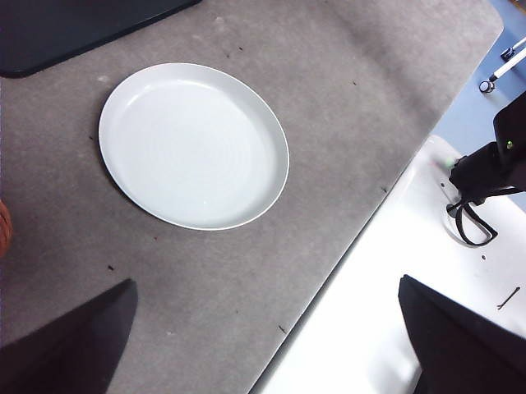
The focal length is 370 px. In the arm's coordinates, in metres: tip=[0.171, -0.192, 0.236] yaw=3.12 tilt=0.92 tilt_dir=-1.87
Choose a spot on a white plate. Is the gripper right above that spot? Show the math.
White plate: pixel (194, 148)
Spot straight below the gripper: (181, 359)
Error right in the picture: about -0.011 m, ignoring height (the point only appears right of the landing spot because of the viewpoint)
Error up in the picture: about 0.197 m
Picture right, in the arm's axes = (cos(yaw), sin(yaw)) = (cos(3.12), sin(3.12)) = (-1.000, 0.022)
Picture up, in the arm's axes = (-sin(yaw), cos(yaw)) = (-0.022, -1.000)
Move = error right * picture right + error up * picture up = -0.011 * (-1.000, 0.022) + 0.197 * (-0.022, -1.000) = (0.007, -0.197) m
Target = tip + move = (0.171, -0.192) + (0.007, -0.197) = (0.178, -0.389) m
Length of the move = sqrt(0.007^2 + (-0.197)^2) = 0.197 m
Lined up (within 0.02 m)? 0.197 >= 0.02, so no
